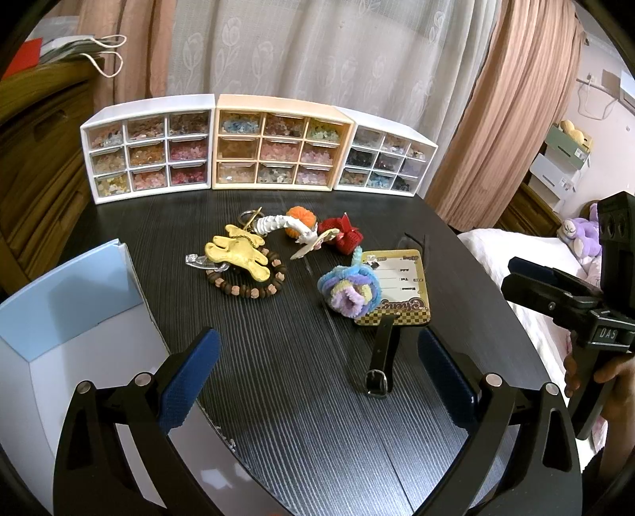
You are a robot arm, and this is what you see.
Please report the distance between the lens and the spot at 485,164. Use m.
It's roughly 1.053 m from the lens.
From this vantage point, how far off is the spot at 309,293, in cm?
Estimated at 22.4 cm.
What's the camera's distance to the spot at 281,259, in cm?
About 24.4 cm.
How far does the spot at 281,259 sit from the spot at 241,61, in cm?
roughly 69.5 cm
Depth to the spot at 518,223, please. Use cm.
Roughly 139.5 cm.
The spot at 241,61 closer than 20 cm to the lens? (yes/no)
no
